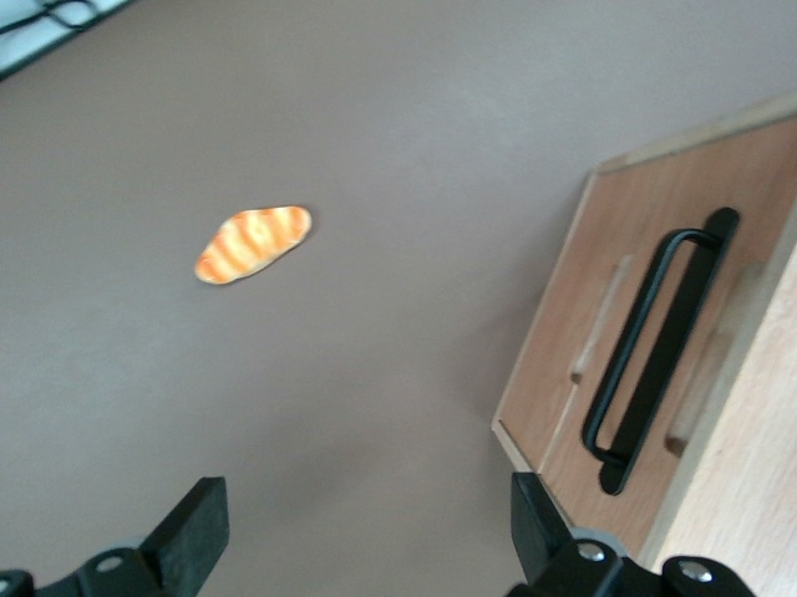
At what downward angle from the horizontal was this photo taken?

~83 degrees

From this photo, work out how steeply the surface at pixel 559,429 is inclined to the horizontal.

~88 degrees

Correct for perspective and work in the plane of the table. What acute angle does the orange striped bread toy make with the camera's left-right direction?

~33 degrees

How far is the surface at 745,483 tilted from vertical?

~89 degrees

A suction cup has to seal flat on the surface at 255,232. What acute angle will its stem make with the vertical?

~13 degrees

